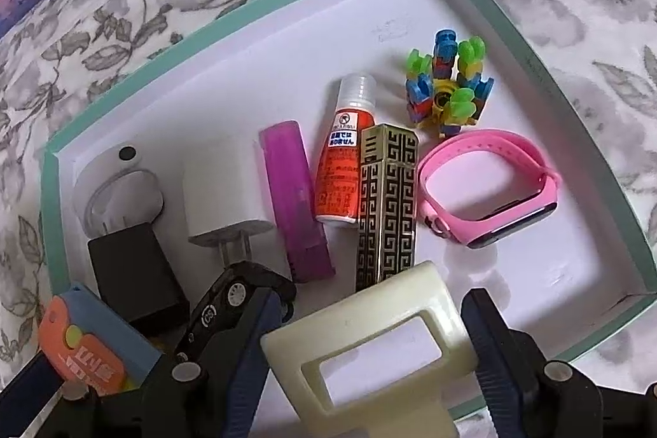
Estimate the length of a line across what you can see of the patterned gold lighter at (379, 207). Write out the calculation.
Real size ~ 2.3 cm
Opposite edges: (359, 207), (415, 208)
Apparent size = sqrt((415 - 359)**2 + (208 - 207)**2) = 56 px
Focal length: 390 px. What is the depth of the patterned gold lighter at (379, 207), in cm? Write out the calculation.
Distance from the camera = focal length * real size / apparent size = 390 * 2.3 / 56 = 16.0 cm
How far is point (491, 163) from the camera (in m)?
0.18
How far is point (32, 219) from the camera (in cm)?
22.5
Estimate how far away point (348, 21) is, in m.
0.21
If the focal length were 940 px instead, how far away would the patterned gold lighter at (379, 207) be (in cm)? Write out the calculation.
Distance from the camera = focal length * real size / apparent size = 940 * 2.3 / 56 = 38.6 cm
